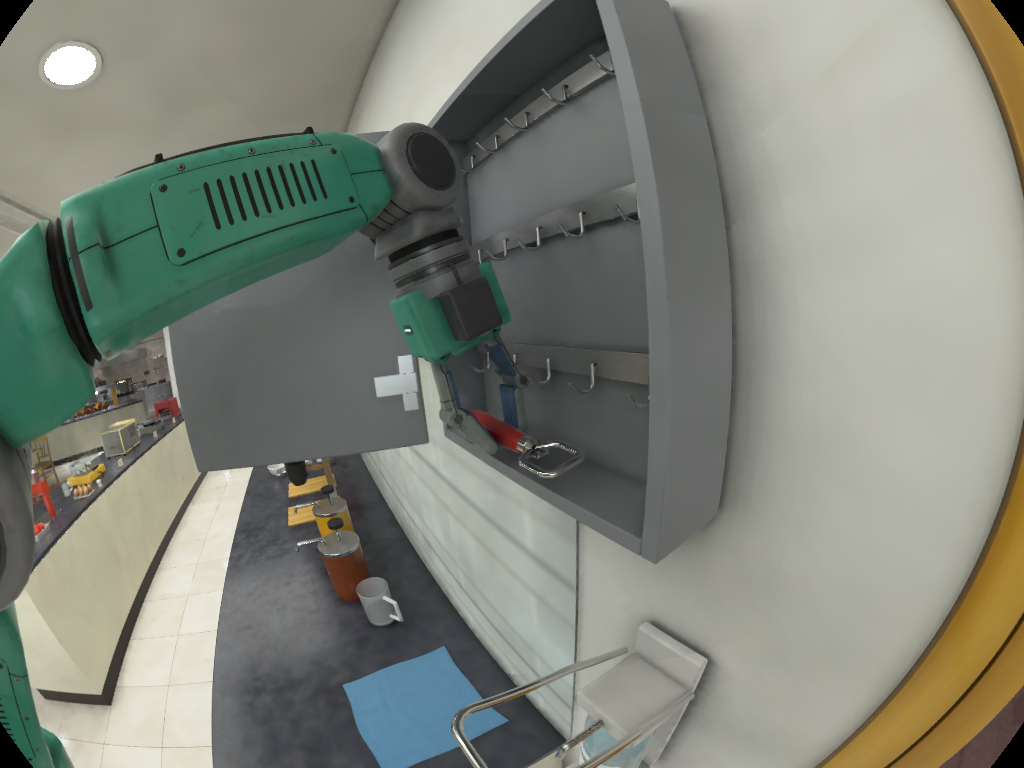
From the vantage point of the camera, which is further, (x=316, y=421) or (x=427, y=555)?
(x=427, y=555)

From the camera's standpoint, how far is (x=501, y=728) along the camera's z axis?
0.503 m

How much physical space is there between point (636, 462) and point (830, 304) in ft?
0.547

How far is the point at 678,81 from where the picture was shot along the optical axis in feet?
0.475

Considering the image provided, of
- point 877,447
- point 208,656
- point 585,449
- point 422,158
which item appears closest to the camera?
point 877,447

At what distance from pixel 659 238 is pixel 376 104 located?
1.075m

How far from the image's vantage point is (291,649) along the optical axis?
66.4cm

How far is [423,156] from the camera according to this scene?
0.684 ft

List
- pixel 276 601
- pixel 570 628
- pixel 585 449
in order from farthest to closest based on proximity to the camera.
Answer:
1. pixel 276 601
2. pixel 570 628
3. pixel 585 449

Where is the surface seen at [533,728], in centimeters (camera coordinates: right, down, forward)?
(4.2, 67.2, 49.9)

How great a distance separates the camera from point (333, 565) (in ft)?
2.793

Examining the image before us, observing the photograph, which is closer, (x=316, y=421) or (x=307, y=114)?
(x=316, y=421)

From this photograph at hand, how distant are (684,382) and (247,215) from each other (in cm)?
22.1

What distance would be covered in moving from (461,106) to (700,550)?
17.22 inches

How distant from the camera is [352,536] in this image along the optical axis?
0.935m

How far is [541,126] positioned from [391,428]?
1.096 feet

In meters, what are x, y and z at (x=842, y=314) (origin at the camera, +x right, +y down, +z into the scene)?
(0.166, -0.035, 0.131)

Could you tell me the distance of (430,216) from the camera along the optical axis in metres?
0.227

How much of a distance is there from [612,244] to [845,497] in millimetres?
216

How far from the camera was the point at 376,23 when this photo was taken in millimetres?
645

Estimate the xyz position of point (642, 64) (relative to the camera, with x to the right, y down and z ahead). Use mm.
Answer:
(65, -160, 128)

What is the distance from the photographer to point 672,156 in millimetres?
143

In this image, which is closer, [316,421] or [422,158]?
[422,158]
